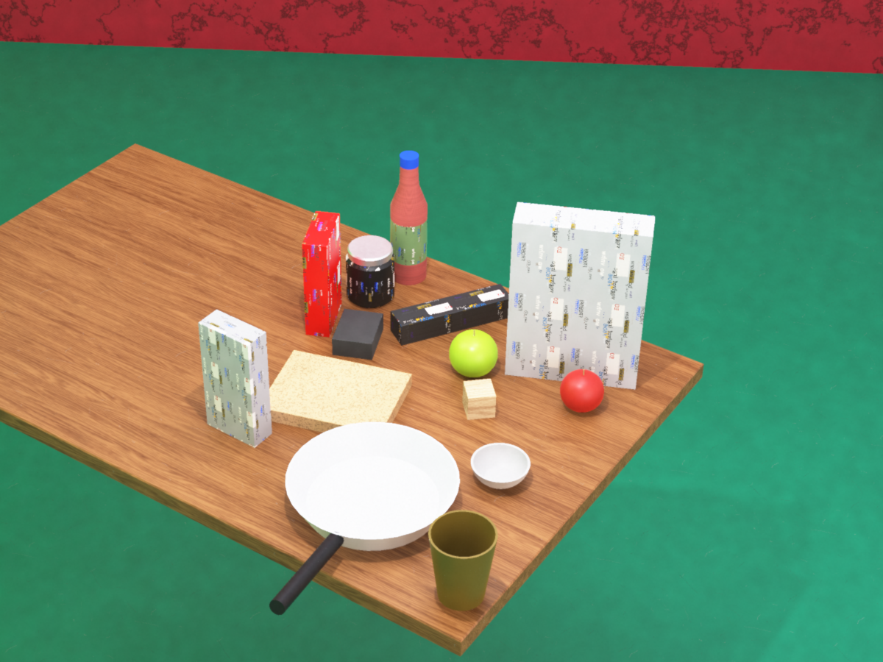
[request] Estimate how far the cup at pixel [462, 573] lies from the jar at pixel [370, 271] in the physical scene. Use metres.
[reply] 0.68 m
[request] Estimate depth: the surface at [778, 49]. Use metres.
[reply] 5.03 m
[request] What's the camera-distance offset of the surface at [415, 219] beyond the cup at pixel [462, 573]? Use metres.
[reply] 0.56 m
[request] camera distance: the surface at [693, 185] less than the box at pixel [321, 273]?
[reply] nope
